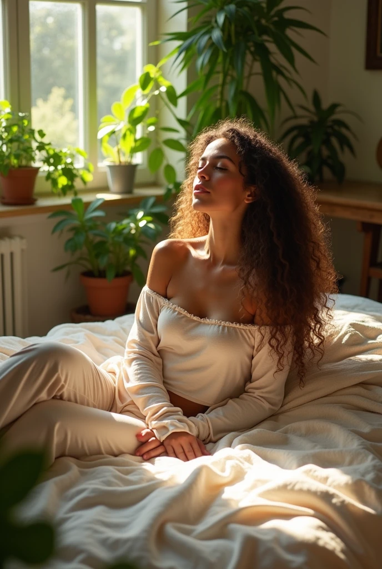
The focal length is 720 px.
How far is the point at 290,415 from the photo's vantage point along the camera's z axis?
70.2 inches

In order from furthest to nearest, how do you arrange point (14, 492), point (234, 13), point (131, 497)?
point (234, 13), point (131, 497), point (14, 492)

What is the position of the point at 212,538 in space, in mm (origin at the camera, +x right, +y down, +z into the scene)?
(39, 453, 1280)

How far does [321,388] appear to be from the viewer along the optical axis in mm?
1819

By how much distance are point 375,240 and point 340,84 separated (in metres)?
1.03

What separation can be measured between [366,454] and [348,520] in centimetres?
23

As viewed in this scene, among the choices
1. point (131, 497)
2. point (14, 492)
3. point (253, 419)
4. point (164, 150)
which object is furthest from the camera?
point (164, 150)

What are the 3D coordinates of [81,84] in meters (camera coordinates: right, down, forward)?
(-0.51, -0.92, 3.30)

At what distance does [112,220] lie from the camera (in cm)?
342

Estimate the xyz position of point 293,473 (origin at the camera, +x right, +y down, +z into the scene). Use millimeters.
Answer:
(207, 380, 1439)

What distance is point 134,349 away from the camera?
1.84m

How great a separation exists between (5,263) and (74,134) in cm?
80

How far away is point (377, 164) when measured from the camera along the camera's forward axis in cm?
373

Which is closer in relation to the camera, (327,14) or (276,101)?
(276,101)

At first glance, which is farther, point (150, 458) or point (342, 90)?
point (342, 90)

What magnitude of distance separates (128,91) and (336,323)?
68.4 inches

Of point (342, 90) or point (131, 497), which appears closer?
point (131, 497)

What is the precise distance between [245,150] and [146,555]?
3.42 ft

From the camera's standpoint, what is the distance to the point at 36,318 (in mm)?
3186

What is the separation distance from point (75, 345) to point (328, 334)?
28.7 inches

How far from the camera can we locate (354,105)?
3.79 meters

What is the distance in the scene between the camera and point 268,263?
1.77 meters

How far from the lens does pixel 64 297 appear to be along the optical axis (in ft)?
10.7
